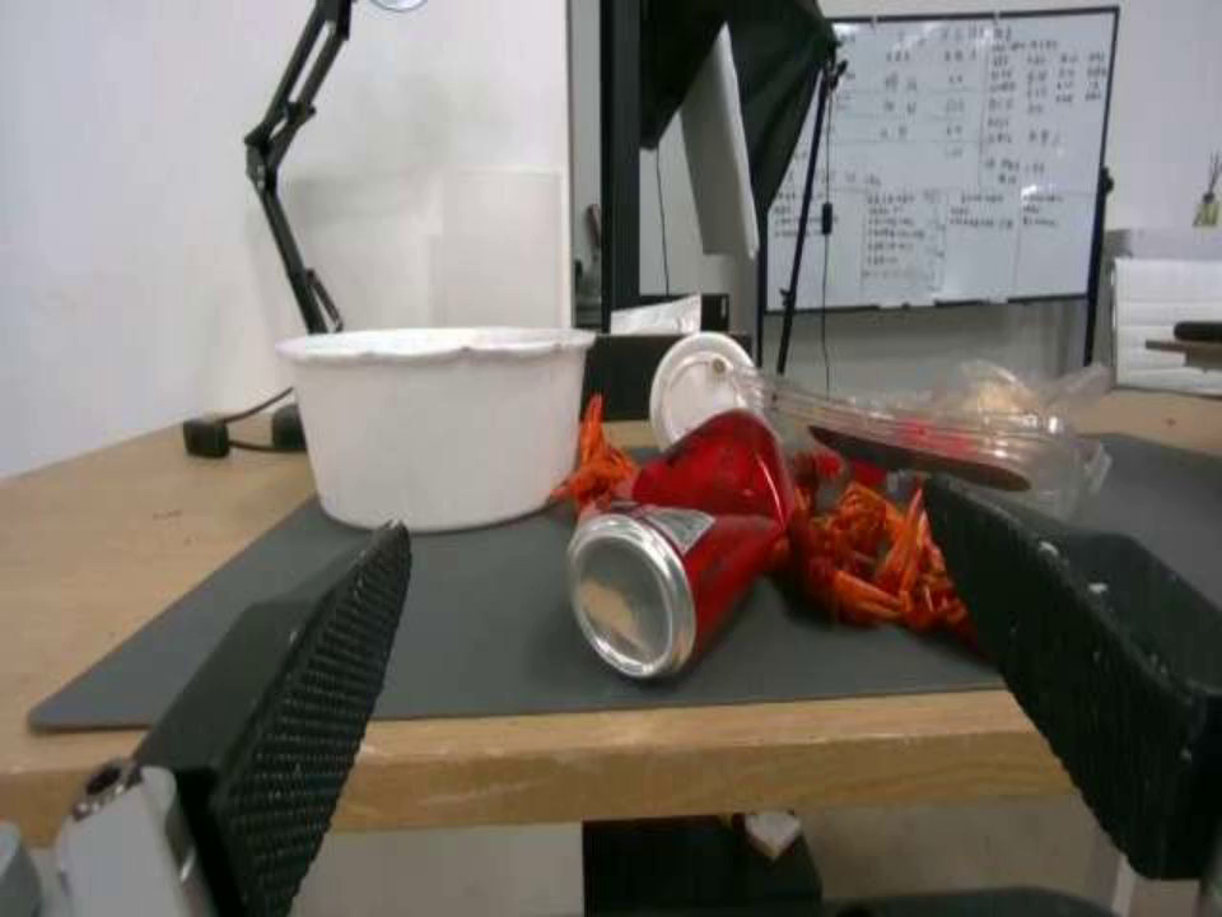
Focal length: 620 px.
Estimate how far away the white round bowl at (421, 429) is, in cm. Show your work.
Actual size ≈ 18.1 cm
Endpoints: (306, 431), (577, 427)
Size in the image = √((577 − 306)² + (431 − 427)²) = 271 px
Depth = focal length × actual size ÷ size in the image = 620 × 18.1 ÷ 271 = 41.4 cm
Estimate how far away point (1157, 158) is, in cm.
244.5
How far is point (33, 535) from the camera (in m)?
0.429
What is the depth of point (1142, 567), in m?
0.081
